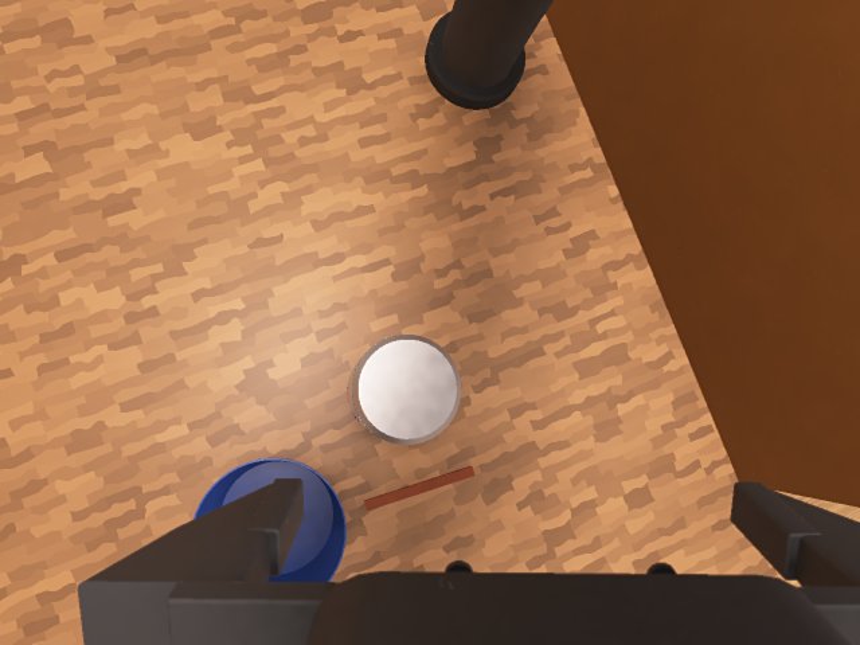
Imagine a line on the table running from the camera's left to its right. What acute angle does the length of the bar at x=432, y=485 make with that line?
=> 16 degrees
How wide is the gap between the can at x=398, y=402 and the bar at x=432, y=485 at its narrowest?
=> 1.7 inches
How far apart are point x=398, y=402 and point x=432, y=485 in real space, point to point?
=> 5.2 inches
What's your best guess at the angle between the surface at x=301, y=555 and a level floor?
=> 1 degree
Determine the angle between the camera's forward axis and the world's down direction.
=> 12 degrees
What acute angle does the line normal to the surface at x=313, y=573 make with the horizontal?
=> 7 degrees
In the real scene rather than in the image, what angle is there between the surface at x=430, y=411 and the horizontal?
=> 0 degrees
